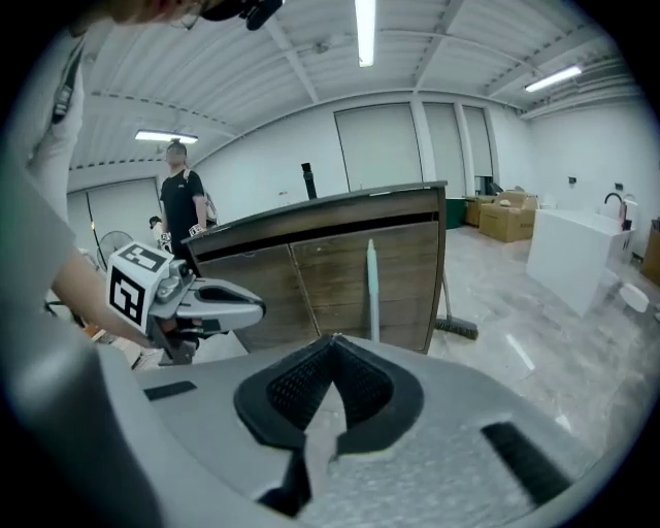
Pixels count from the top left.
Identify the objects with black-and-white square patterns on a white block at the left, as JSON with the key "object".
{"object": "fiducial markers"}
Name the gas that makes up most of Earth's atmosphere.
Nitrogen makes up most of Earth's atmosphere.
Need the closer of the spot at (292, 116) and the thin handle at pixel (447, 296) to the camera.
the thin handle at pixel (447, 296)
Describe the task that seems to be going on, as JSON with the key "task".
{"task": "using hand-held grippers near a dark wooden cabinet"}
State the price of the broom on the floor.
Can't tell from the photo.
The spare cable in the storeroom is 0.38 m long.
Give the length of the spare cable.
The spare cable is 0.38 m long.
